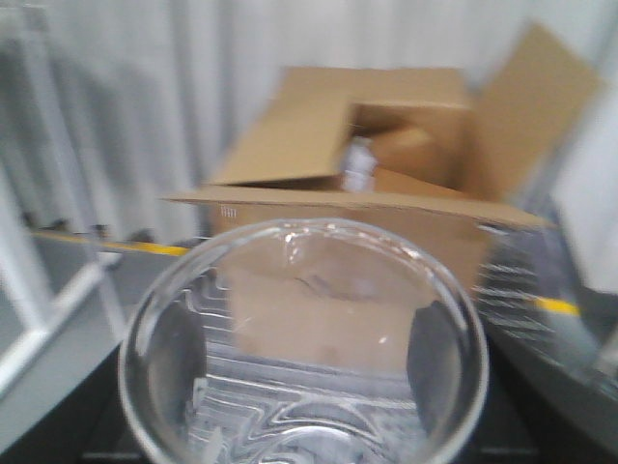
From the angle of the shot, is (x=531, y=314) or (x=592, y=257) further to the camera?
(x=592, y=257)

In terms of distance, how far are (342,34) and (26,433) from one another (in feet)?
4.306

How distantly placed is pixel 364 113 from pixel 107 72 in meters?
0.817

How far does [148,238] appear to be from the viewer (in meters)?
1.738

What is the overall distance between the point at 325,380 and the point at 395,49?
1.252 metres

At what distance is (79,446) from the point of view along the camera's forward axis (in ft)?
0.231

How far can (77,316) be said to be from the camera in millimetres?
1428

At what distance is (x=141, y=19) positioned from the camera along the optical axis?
1.290 metres

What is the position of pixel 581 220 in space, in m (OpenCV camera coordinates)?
(0.805, 0.014, 1.417)

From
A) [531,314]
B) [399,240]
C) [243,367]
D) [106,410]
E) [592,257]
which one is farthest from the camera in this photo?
[592,257]

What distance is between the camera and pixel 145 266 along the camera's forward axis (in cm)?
161.2

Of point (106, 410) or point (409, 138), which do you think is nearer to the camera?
point (106, 410)

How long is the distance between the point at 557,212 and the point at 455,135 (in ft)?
1.604

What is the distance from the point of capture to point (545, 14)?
1.082m

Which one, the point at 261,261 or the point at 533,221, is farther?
the point at 533,221

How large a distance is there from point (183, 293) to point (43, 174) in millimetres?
1810

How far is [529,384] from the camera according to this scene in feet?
0.253

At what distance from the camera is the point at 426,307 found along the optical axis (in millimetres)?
108

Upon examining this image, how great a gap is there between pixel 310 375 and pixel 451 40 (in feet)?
3.897

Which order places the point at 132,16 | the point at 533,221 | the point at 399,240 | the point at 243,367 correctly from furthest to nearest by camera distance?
the point at 132,16 → the point at 533,221 → the point at 243,367 → the point at 399,240

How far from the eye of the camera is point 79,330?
1.387 metres

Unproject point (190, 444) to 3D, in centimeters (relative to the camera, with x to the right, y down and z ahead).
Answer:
(-2.4, 4.7, 9.9)

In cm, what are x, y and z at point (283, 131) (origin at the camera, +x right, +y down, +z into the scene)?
(-4.8, -16.2, 91.6)
